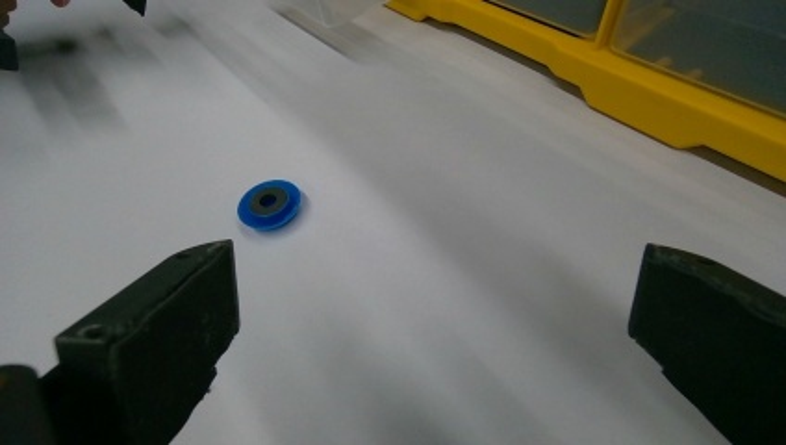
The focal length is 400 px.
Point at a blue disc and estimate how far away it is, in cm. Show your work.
Pixel: (269, 206)
Endpoints: (240, 204), (299, 204)
Span in pixels = 299 − 240 = 59 px
Actual span ≈ 2.8 cm
Depth = focal length × actual span / span in pixels = 400 × 2.8 / 59 = 19.0 cm
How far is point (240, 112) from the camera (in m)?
0.243
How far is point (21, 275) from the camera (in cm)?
18.1
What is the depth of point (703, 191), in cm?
17.3
